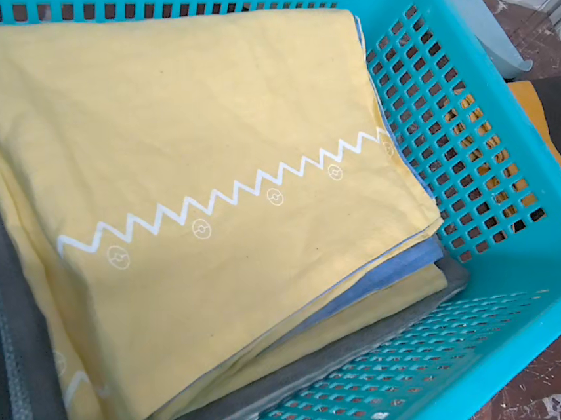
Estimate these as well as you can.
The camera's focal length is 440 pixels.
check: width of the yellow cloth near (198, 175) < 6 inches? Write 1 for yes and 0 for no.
0
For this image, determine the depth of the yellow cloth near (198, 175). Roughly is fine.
Its depth is about 9 inches.
